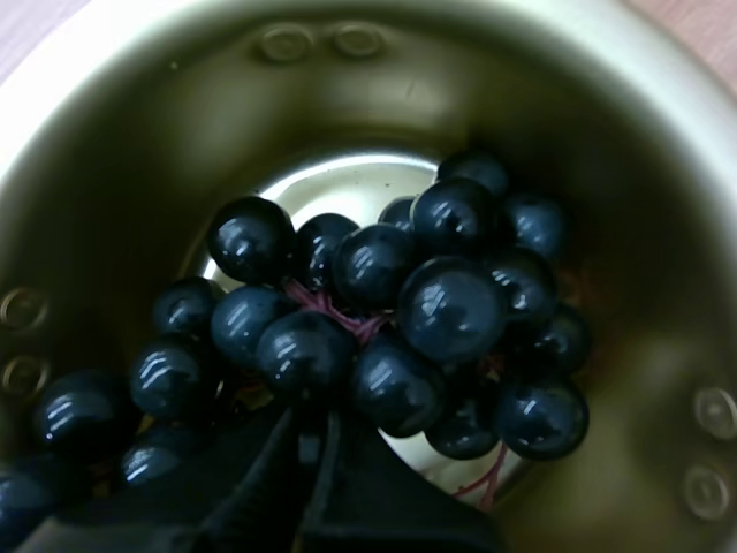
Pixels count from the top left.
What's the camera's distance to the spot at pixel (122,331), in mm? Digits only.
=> 132
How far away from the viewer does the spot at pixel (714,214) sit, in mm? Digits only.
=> 71
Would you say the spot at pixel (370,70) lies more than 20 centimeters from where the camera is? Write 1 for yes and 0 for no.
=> 0
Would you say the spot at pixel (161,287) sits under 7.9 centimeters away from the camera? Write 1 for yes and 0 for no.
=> 0
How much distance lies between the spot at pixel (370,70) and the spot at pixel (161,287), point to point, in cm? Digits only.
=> 9.2
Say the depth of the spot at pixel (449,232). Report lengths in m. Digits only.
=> 0.103
